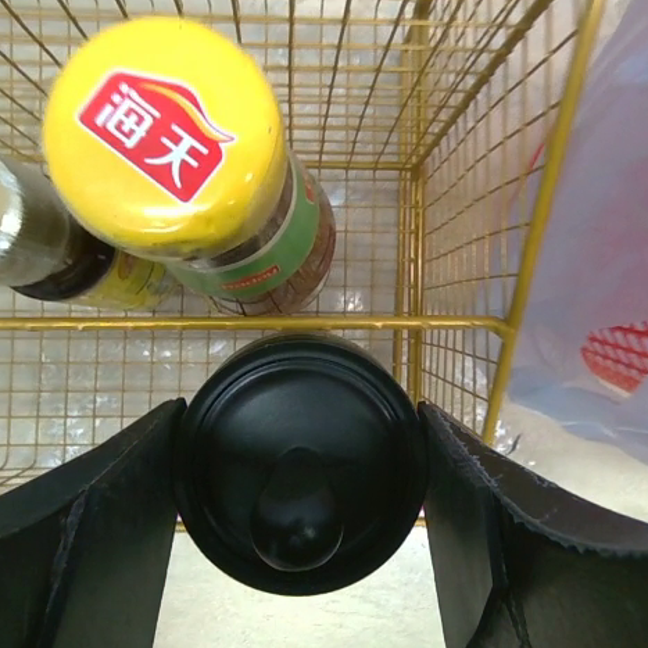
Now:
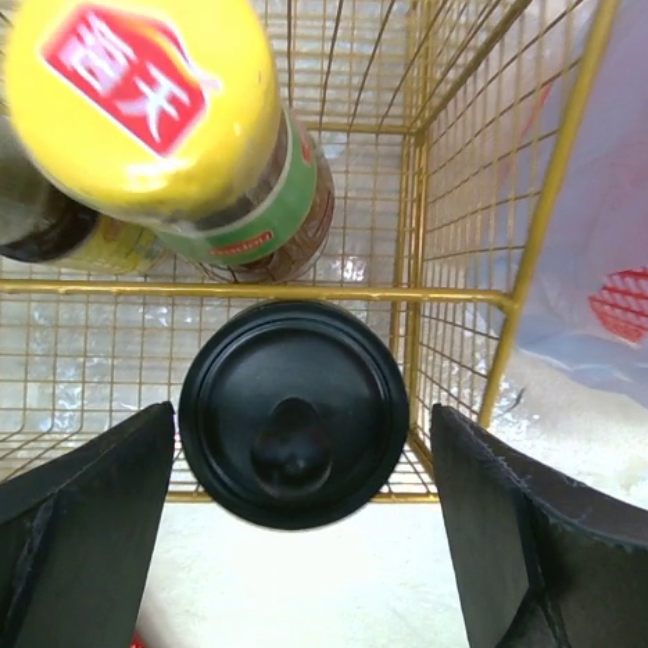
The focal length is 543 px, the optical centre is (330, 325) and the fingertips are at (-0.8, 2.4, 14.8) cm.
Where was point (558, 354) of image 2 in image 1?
[550, 408]
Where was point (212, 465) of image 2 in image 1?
[210, 522]
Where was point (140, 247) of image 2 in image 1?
[151, 284]
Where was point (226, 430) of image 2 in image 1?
[226, 484]
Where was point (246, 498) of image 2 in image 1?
[245, 558]
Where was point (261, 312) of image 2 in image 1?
[266, 351]
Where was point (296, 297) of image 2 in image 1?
[301, 329]
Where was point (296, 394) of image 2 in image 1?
[303, 443]
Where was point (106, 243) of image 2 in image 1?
[120, 281]
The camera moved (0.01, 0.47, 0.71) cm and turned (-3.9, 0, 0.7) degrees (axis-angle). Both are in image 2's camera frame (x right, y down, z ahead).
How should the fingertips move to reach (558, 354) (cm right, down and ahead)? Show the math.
Match in image 1: (550, 408)
Lens distortion: small
Without the rotation = (550, 408) rotated by (3.9, 0, -0.7) degrees = (549, 368)
Disparity in y = 368 − 354 = 14 px
Pixels from centre = 368 − 325 = 43 px
Depth = (focal length × move down − pixels from centre × move ahead) ÷ disparity = (543 × 0.47 − 43 × 0.71) ÷ 14 = (255.21 − 30.53) ÷ 14 = 224.68 ÷ 14 = 16.0 cm
Right of the camera = (x − centre x) × depth ÷ focal length = (558 − 330) × 16.0 ÷ 543 = 6.7 cm
Down from the camera = (y − centre y) × depth ÷ focal length = (354 − 325) × 16.0 ÷ 543 = 0.9 cm
Offset = (right, down, depth) − fingertips = (6.7, 0.9, 16.0) − (-0.8, 2.4, 14.8) = (7.5, -1.5, 1.2) cm
Would closing now pinch that exact spot? no
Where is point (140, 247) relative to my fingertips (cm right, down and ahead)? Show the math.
Match in image 1: (151, 284)
Lens distortion: small
Without the rotation = (151, 284) rotated by (3.9, 0, -0.7) degrees = (149, 249)
Disparity in x = 149 − 140 = 9 px, too small to triangulate
Depth ≈ 20.2 cm
Right of the camera = (x − centre x) × depth ÷ focal length = (140 − 330) × 20.2 ÷ 543 = -7.1 cm
Down from the camera = (y − centre y) × depth ÷ focal length = (247 − 325) × 20.2 ÷ 543 = -2.9 cm
Offset = (right, down, depth) − fingertips = (-7.1, -2.9, 20.2) − (-0.8, 2.4, 14.8) = (-6.3, -5.3, 5.4) cm
Would closing now pinch that exact spot? no
